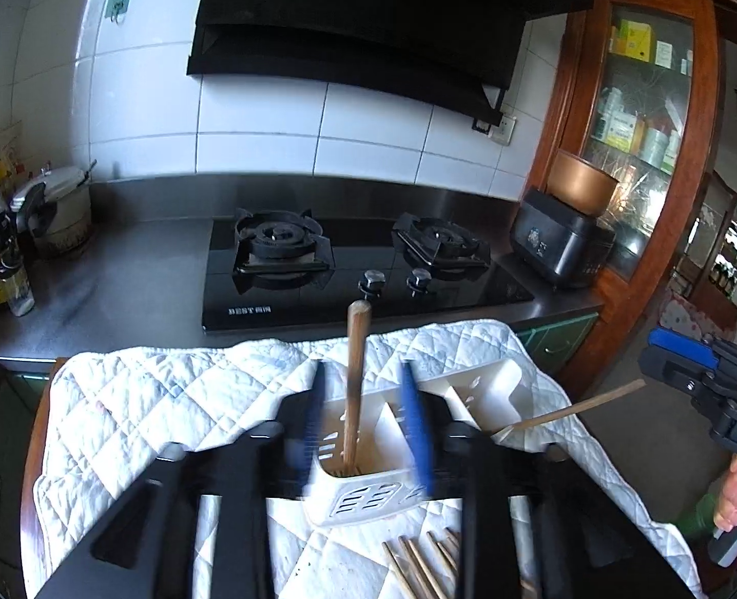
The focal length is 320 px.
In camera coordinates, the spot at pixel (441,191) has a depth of 97.3 cm.
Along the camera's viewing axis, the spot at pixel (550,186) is 79.7 cm out.
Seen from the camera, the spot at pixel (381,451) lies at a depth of 22.9 cm.
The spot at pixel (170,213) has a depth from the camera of 69.9 cm.
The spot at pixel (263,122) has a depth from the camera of 68.5 cm.
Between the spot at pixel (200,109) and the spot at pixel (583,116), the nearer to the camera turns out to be the spot at pixel (200,109).
